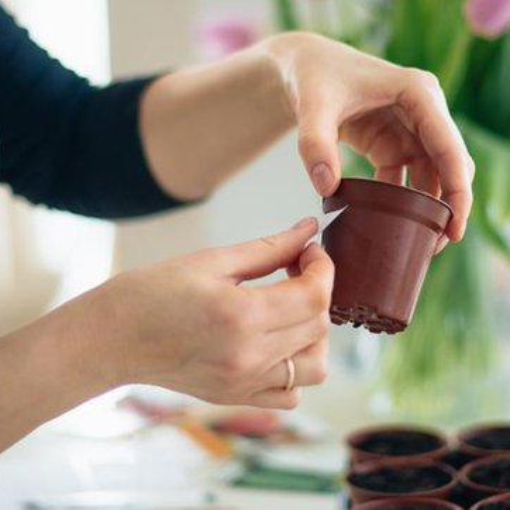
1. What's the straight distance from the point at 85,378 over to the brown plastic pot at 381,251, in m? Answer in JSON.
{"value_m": 0.175}
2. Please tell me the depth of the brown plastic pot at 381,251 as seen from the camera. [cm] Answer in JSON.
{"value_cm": 97.6}
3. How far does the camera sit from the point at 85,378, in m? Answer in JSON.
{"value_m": 0.914}
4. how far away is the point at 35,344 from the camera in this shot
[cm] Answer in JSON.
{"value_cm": 90.9}
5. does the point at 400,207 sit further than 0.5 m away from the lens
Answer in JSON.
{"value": true}
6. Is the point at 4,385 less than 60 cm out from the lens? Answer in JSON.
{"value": false}
